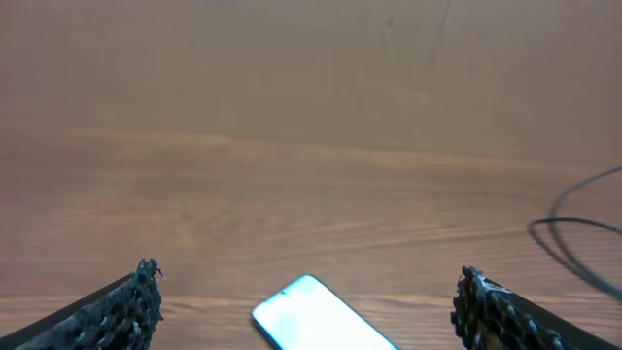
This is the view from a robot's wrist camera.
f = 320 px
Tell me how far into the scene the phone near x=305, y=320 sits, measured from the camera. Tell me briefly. 273 mm or so.
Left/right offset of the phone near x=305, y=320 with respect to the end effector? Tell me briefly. About 5 mm to the left, I think.
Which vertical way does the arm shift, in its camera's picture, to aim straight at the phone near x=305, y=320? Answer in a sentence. Shift down, then it points at the phone near x=305, y=320.
